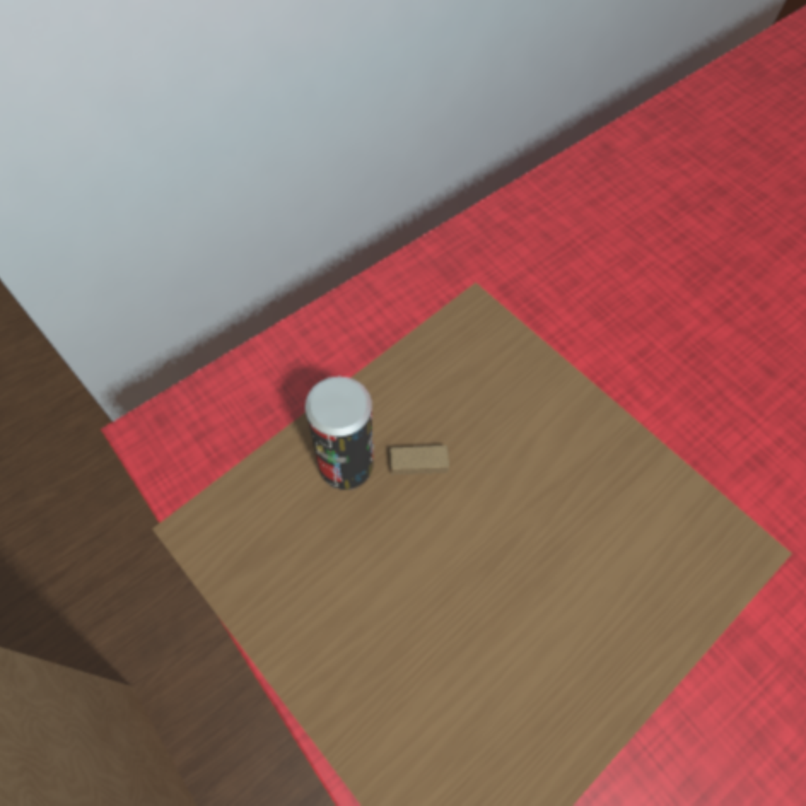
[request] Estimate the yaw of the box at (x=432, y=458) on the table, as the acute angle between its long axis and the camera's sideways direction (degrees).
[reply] 3
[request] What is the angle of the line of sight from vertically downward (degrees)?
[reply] 27
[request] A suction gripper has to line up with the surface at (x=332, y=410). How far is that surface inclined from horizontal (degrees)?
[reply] 0
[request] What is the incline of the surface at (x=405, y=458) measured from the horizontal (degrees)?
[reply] 1
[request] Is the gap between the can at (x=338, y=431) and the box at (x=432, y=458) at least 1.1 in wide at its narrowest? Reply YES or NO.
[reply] NO
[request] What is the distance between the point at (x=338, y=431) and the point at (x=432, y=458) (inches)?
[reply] 5.7
